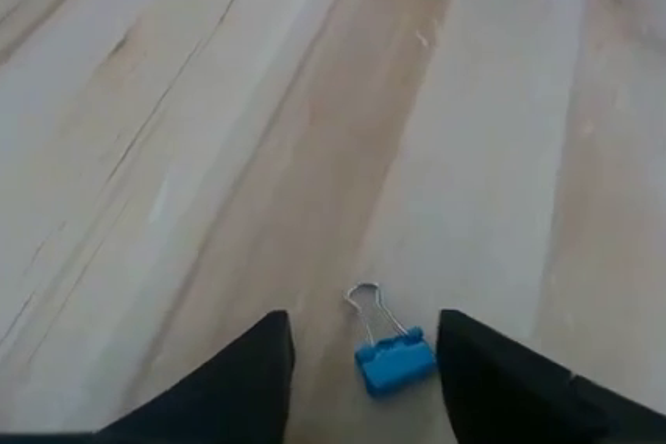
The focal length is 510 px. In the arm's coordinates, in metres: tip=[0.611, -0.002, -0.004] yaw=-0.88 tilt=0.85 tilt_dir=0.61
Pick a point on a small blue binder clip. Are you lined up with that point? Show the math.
Small blue binder clip: at (393, 365)
Spot straight below the gripper: (366, 337)
Offset right in the picture ≈ 0.002 m
Offset up in the picture ≈ -0.010 m
Picture right, in the arm's axes = (cos(yaw), sin(yaw)) = (cos(-0.88), sin(-0.88)) = (0.637, -0.771)
Picture up, in the arm's axes = (-sin(yaw), cos(yaw)) = (0.771, 0.637)
Move = offset right × picture right + offset up × picture up = 0.002 × (0.637, -0.771) + (-0.010) × (0.771, 0.637) = (-0.006, -0.008) m
New position = tip + move = (0.611, -0.002) + (-0.006, -0.008) = (0.605, -0.010) m
Length of the move = √((-0.006)² + (-0.008)²) = 0.010 m
Lined up (within 0.02 m)? 0.010 < 0.02, so yes
